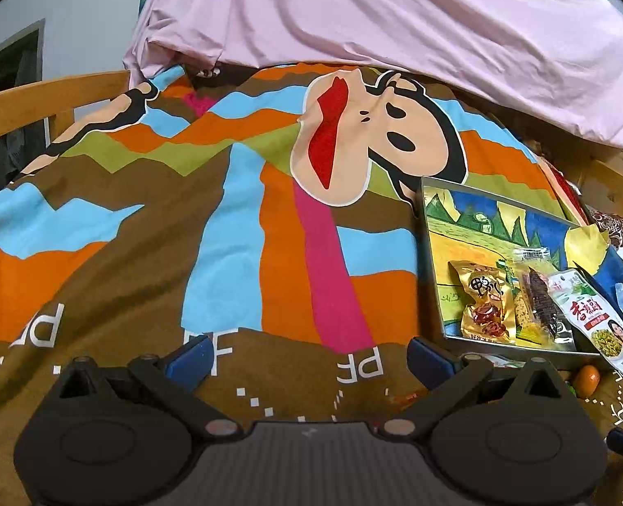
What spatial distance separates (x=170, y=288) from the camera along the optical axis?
15.8 cm

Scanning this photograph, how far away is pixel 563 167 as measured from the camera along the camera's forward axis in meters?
0.612

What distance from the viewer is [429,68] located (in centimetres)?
50.2

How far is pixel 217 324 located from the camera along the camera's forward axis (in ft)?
0.515

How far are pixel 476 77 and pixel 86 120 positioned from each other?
0.696 m

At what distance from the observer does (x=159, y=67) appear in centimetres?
47.0

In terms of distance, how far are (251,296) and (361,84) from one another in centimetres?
41.8

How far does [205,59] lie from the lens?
508 millimetres

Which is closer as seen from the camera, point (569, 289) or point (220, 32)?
point (569, 289)

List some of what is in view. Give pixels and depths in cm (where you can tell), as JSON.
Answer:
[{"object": "blanket", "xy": [145, 248], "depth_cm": 15.8}, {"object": "white packet", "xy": [595, 322]}, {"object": "gold packet", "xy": [486, 305], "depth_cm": 24.5}]

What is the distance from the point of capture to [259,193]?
10.46 inches

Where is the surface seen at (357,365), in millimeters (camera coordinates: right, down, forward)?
(29, 71, 180)

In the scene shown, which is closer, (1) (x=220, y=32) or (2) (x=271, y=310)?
(2) (x=271, y=310)

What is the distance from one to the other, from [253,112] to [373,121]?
170mm

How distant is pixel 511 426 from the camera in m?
0.047

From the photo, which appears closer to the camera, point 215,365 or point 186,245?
point 215,365

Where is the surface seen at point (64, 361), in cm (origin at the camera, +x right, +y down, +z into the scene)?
(-11.3, 4.8, 9.7)

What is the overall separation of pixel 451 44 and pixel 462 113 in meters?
0.188
